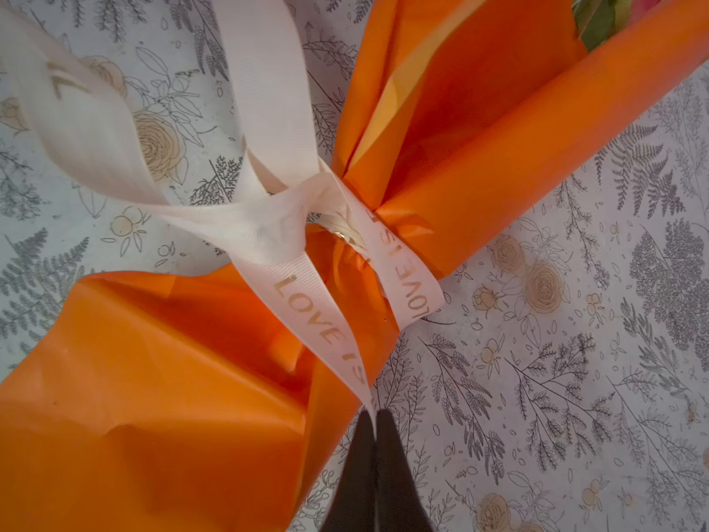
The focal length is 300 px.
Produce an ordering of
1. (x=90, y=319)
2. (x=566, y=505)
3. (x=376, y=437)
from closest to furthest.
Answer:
(x=376, y=437), (x=90, y=319), (x=566, y=505)

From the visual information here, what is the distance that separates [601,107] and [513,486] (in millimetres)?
238

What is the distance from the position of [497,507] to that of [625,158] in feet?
0.98

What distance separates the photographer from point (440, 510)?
0.658 ft

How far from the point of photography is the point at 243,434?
0.12 m

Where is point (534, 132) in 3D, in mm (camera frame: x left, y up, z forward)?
(-90, 62, 140)

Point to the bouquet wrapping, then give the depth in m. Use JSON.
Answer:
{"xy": [140, 391], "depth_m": 0.124}

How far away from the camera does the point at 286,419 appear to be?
12.5 cm

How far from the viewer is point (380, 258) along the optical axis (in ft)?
0.42

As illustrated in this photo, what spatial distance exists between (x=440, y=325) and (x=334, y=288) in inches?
4.34

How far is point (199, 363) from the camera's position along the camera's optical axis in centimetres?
12.7

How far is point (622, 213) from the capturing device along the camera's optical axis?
0.824 feet

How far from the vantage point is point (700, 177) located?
27.6 centimetres

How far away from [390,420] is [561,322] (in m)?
0.21

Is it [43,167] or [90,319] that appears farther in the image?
[43,167]

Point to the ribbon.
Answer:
(313, 320)

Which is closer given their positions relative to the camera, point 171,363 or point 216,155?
point 171,363

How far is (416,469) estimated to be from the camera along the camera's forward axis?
199 mm

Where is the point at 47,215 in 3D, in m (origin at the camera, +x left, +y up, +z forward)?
(0.161, 0.025, 0.170)
